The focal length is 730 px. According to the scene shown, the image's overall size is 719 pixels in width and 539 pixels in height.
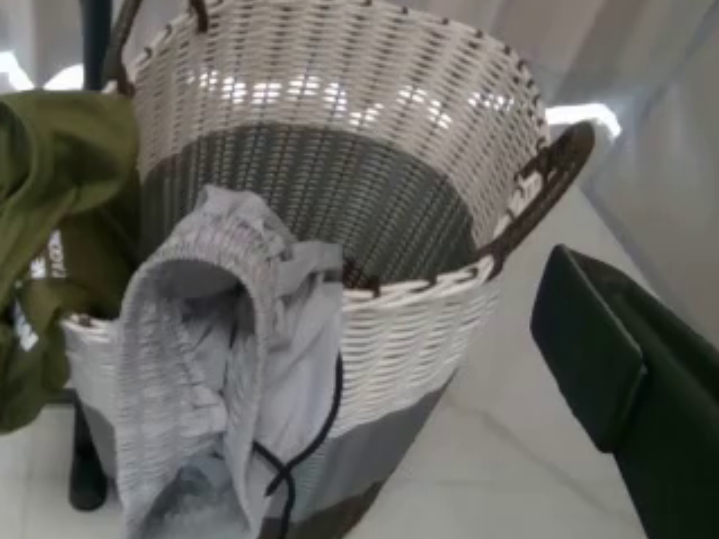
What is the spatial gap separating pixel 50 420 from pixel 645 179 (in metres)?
1.030

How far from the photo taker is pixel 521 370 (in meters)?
1.073

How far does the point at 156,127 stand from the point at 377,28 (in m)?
0.256

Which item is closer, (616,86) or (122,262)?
(122,262)

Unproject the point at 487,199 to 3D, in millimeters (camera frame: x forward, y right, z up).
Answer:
(720, 116, 65)

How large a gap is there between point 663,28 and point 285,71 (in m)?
1.005

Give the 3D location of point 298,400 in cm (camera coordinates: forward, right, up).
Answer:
(44.0, -3.7, -7.9)

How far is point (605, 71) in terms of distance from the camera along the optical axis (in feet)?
5.053

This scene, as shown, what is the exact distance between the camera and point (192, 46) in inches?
24.24

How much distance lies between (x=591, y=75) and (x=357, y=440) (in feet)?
3.920

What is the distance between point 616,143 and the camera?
1.387 m

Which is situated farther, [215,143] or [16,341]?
[215,143]

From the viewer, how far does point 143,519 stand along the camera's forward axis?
1.389 ft

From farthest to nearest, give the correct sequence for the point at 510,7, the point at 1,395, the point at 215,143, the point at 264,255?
the point at 510,7 > the point at 215,143 > the point at 1,395 > the point at 264,255

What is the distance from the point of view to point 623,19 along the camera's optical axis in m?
1.463

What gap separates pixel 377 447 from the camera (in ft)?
1.917

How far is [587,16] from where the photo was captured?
143.8 cm

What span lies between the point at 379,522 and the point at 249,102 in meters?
0.488

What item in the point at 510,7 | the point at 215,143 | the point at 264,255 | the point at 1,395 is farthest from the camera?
the point at 510,7

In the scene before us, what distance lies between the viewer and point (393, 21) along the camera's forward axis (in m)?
0.738

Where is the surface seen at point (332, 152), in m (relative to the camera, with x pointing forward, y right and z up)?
(0.816, -0.032, 0.129)

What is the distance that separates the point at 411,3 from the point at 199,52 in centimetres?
76.8

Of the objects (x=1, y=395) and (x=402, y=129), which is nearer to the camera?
(x=1, y=395)
